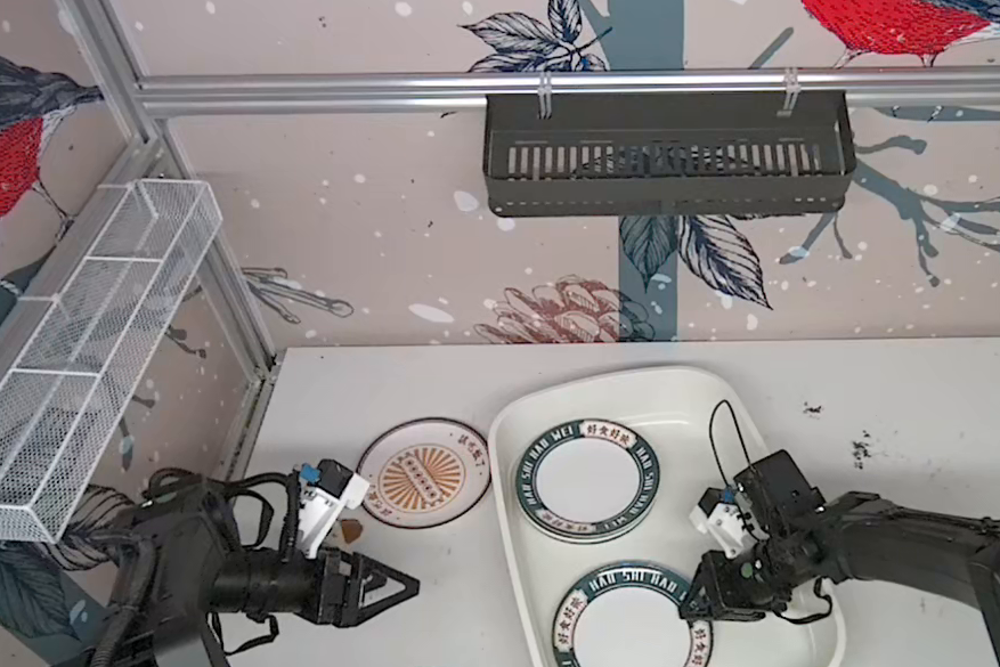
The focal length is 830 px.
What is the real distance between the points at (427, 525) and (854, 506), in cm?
52.2
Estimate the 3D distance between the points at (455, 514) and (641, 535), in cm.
23.2
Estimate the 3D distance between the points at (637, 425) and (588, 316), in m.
0.231
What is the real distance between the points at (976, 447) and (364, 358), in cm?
88.0
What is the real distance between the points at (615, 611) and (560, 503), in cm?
15.7
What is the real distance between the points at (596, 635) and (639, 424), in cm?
29.2
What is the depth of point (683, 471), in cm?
107.5
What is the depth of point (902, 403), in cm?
117.6
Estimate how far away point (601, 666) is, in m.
0.910
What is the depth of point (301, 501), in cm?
77.7
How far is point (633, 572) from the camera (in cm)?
97.8
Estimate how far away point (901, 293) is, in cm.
121.7
